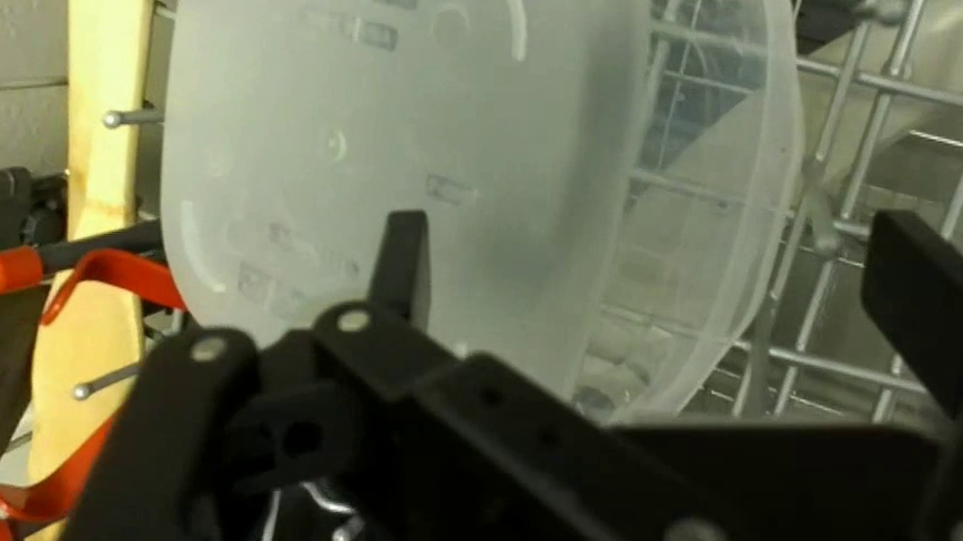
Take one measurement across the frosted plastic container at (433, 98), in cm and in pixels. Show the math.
Real span ≈ 16.3 cm
Edges: (173, 46), (794, 170)
Apparent span = √((794 − 173)² + (170 − 46)²) = 633 px
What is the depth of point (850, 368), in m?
0.241
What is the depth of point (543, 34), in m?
0.160
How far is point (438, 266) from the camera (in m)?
0.179
